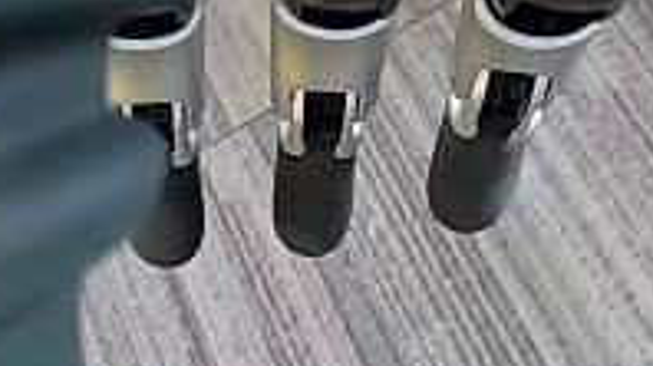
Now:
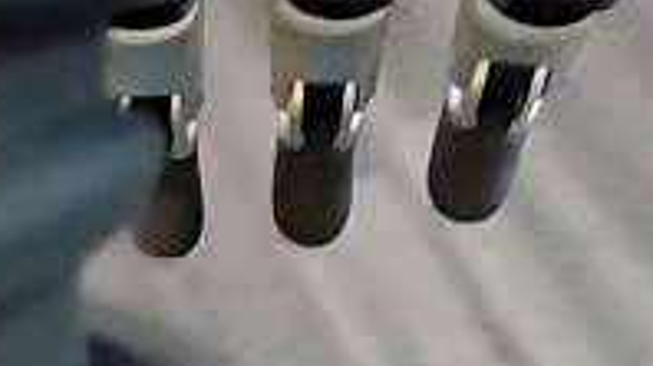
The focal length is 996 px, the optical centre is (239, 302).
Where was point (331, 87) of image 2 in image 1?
on the gripper
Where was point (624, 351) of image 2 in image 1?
out of view
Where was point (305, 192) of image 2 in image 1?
on the gripper
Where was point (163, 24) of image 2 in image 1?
on the gripper
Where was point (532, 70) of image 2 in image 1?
on the gripper
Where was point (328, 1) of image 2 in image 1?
on the gripper
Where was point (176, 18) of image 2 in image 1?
on the gripper
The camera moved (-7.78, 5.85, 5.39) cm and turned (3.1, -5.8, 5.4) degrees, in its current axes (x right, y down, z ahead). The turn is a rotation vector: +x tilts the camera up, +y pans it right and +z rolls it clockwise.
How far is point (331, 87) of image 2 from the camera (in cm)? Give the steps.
Same point in image 1: it moves with the camera, so can't triangulate
Depth ≈ 14.1 cm
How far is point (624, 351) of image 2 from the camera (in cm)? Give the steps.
Same point in image 1: out of view, so can't triangulate
Depth ≈ 55.9 cm
